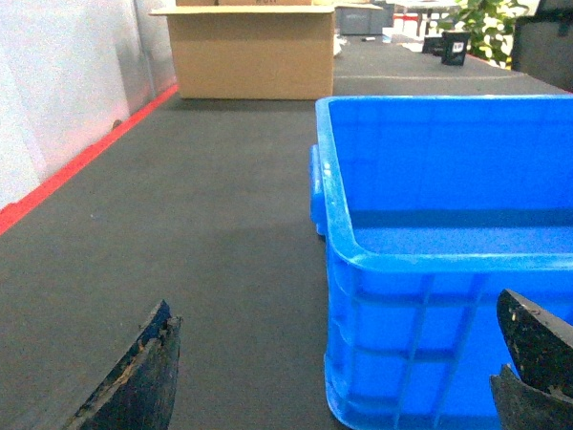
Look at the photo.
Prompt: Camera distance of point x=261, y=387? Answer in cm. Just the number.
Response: 32.2

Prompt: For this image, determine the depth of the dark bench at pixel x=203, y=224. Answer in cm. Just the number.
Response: 55.8

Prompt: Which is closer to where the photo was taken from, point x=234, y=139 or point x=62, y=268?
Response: point x=62, y=268

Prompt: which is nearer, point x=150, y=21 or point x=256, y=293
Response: point x=256, y=293

